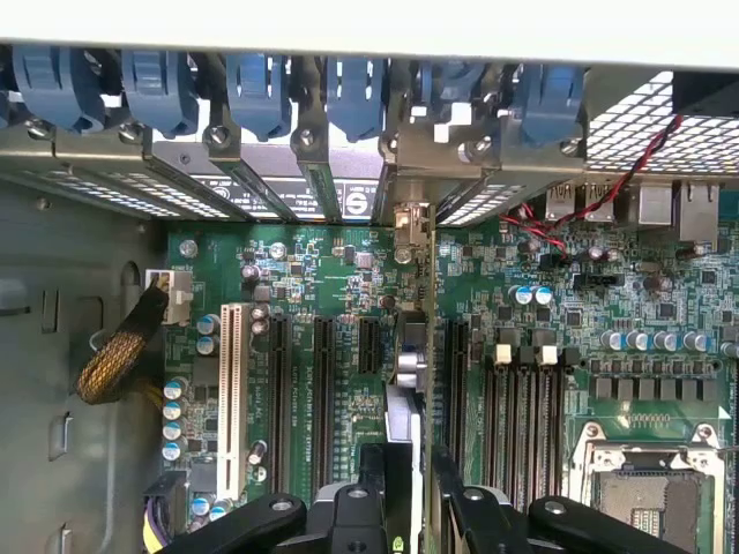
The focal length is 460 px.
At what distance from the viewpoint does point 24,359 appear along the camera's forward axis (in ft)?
0.440

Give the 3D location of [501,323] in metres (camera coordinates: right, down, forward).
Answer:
(0.063, 0.020, 0.217)

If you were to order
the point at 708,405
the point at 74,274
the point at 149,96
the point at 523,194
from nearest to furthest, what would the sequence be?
the point at 149,96, the point at 523,194, the point at 74,274, the point at 708,405

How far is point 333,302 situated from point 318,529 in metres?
0.133

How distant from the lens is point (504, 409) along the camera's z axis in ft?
0.706

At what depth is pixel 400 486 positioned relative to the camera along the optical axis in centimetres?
12.0

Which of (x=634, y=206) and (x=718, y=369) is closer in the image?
(x=634, y=206)

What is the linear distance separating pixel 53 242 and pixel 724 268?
0.286m

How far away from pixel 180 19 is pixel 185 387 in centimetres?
18.1

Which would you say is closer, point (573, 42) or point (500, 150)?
point (573, 42)

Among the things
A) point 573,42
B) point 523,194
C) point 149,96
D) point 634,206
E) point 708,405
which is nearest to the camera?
point 573,42

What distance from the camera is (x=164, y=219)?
0.208 meters

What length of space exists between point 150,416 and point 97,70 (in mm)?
162

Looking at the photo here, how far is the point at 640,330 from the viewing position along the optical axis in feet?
0.715

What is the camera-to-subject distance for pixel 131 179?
0.414 feet

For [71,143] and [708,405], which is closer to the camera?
[71,143]

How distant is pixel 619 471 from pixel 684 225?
0.118m

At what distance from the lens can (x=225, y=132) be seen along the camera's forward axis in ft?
0.341

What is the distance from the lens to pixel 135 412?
19.8 centimetres

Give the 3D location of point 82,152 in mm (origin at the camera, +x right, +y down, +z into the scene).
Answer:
(-65, -30, 103)

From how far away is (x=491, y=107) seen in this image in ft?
0.342

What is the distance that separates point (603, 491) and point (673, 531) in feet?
0.132

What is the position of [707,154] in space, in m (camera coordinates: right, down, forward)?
(0.116, -0.044, 0.153)
